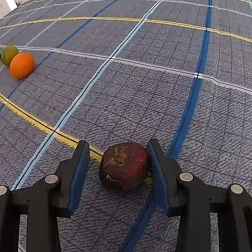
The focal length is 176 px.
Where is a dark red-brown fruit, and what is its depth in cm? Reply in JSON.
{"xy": [124, 167], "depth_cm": 9.4}
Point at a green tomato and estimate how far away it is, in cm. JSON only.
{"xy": [8, 55], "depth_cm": 24.7}
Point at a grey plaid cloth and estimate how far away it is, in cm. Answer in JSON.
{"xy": [175, 77], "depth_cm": 17.0}
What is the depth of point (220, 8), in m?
0.267
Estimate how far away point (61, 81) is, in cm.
20.5
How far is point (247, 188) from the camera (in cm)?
8.9
